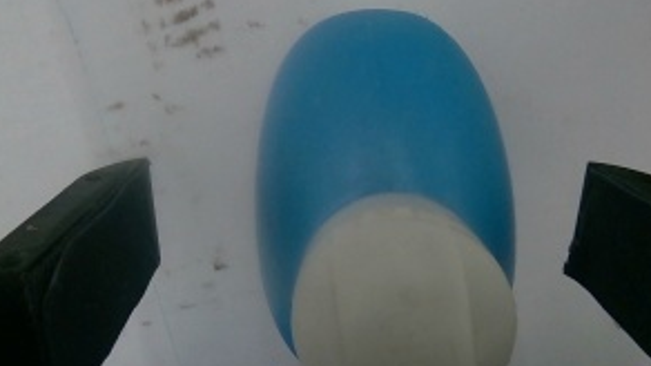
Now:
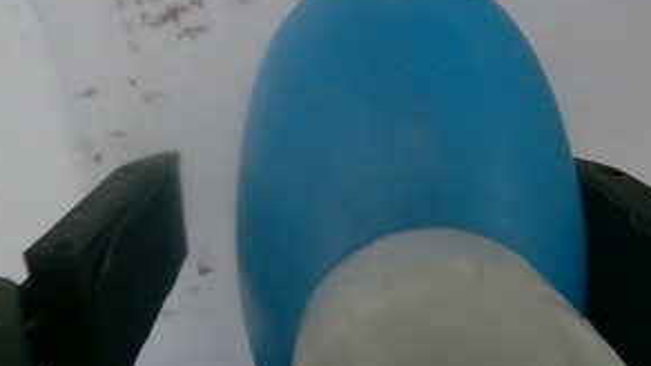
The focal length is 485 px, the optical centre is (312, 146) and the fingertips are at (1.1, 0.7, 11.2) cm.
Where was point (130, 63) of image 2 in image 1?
[154, 80]
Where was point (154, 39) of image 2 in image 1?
[176, 58]
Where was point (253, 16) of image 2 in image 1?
[263, 38]
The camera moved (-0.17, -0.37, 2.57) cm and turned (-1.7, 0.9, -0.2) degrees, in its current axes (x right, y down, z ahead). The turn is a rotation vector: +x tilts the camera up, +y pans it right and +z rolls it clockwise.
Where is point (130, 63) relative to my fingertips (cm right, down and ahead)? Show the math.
Match in image 1: (154, 80)
Lens distortion: small
Corrected for the turn = (154, 80) rotated by (1.7, -0.9, 0.2) degrees = (145, 64)
Disparity in x = 145 - 130 = 15 px
Pixels from centre = 145 - 312 = -167 px
Depth = (focal length * move right - pixels from centre * move ahead) / disparity = (485 * (-0.17) - (-167) * 2.57) / 15 = (-82.45 - (-429.19)) / 15 = 346.74 / 15 = 23.1 cm
Right of the camera = (x - centre x) * depth / focal length = (130 - 312) * 23.1 / 485 = -8.7 cm
Down from the camera = (y - centre y) * depth / focal length = (63 - 146) * 23.1 / 485 = -4.0 cm
Offset = (right, down, depth) - fingertips = (-8.7, -4.0, 23.1) - (1.1, 0.7, 11.2) = (-9.8, -4.7, 11.9) cm
Is that point where the fingertips would close? no
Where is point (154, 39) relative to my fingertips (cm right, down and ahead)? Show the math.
Match in image 1: (176, 58)
Lens distortion: small
Corrected for the turn = (176, 58) rotated by (1.7, -0.9, 0.2) degrees = (167, 42)
Disparity in x = 167 - 154 = 13 px
Pixels from centre = 167 - 312 = -145 px
Depth = (focal length * move right - pixels from centre * move ahead) / disparity = (485 * (-0.17) - (-145) * 2.57) / 13 = (-82.45 - (-372.65)) / 13 = 290.2 / 13 = 22.3 cm
Right of the camera = (x - centre x) * depth / focal length = (154 - 312) * 22.3 / 485 = -7.3 cm
Down from the camera = (y - centre y) * depth / focal length = (39 - 146) * 22.3 / 485 = -4.9 cm
Offset = (right, down, depth) - fingertips = (-7.3, -4.9, 22.3) - (1.1, 0.7, 11.2) = (-8.4, -5.6, 11.1) cm
Is that point where the fingertips would close? no
